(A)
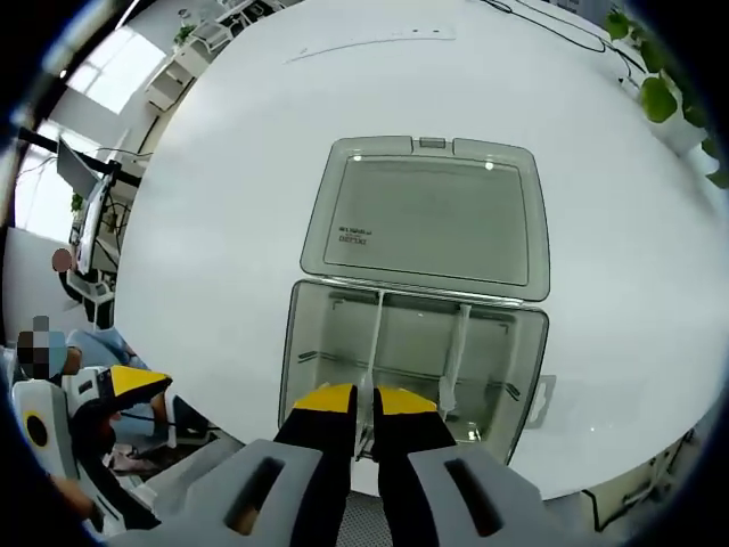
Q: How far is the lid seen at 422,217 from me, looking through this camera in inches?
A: About 6.2 inches.
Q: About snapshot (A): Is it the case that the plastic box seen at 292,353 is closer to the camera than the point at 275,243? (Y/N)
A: Y.
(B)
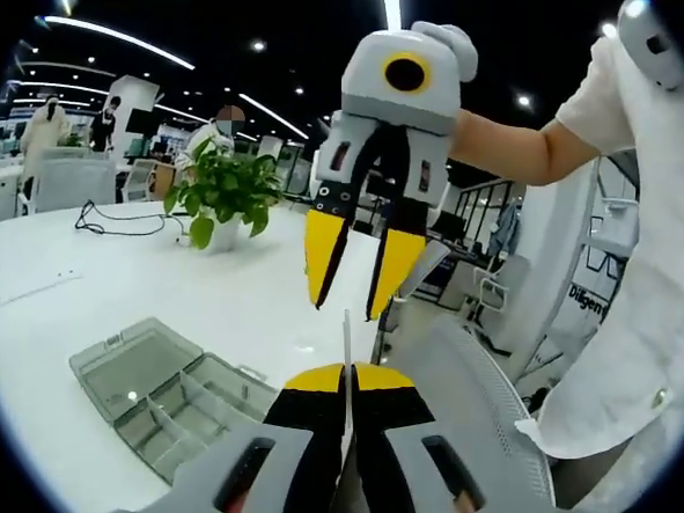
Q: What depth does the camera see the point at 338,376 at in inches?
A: About 3.7 inches.
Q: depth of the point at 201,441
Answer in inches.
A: About 6.3 inches.
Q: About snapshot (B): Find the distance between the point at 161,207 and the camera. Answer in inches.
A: About 34.6 inches.
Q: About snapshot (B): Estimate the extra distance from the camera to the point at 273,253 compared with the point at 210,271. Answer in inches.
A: About 10.7 inches.
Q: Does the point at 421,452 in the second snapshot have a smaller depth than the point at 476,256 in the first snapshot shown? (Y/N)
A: Y.
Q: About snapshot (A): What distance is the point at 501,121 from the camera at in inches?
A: About 6.7 inches.
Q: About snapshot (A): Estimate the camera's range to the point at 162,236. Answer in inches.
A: About 11.4 inches.
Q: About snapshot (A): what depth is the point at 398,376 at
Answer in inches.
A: About 6.6 inches.
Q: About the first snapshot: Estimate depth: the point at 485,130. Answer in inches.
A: About 6.8 inches.
